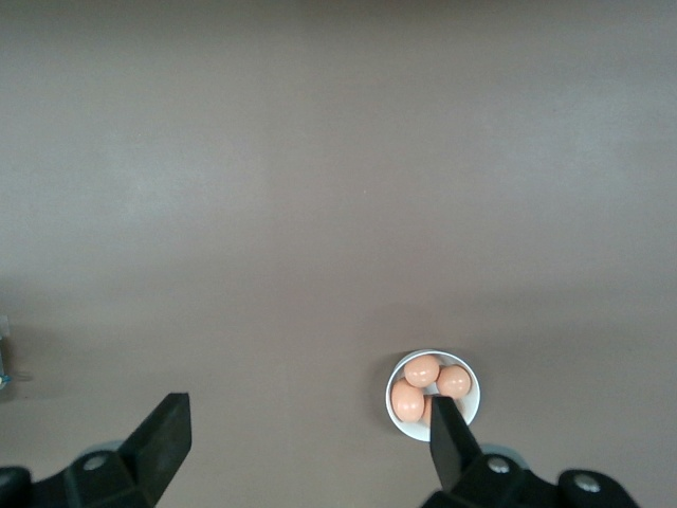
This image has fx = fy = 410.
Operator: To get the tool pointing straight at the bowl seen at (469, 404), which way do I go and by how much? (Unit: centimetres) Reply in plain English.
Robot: That's 17.6cm right and 16.9cm down.
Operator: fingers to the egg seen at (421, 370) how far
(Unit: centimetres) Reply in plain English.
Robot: 36.9cm from the fingertips.
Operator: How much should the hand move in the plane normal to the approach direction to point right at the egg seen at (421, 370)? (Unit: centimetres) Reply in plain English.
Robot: Shift 11.3cm right and 12.2cm down.
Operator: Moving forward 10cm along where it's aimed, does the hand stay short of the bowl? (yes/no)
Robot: Yes
